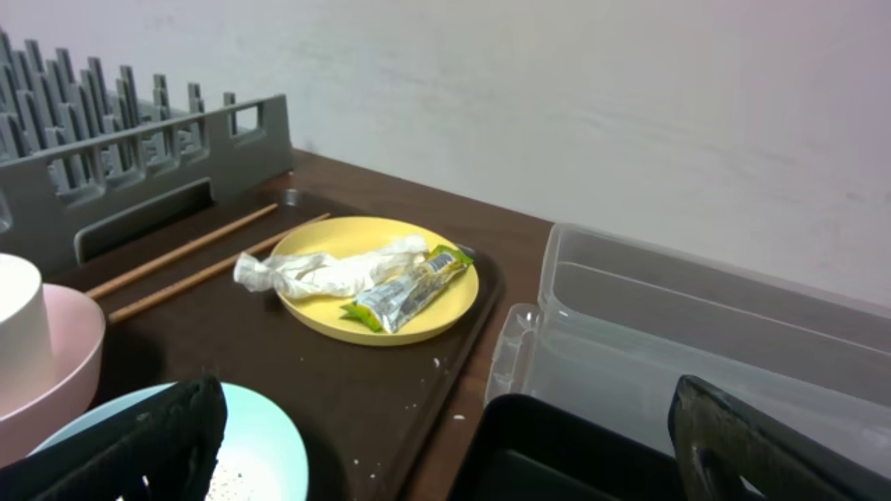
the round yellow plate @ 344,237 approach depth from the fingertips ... 35.3 cm
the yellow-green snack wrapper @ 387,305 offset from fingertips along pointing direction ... 24.0 cm
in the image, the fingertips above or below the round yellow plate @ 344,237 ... Below
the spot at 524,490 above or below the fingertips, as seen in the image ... Below
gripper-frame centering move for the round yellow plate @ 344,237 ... 10.2 cm left, 11.0 cm down
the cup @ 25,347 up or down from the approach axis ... Down
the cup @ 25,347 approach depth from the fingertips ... 9.9 cm
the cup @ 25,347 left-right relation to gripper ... Left
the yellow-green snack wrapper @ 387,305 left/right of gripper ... Left
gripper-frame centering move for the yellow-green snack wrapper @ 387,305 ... 4.5 cm left, 12.1 cm down
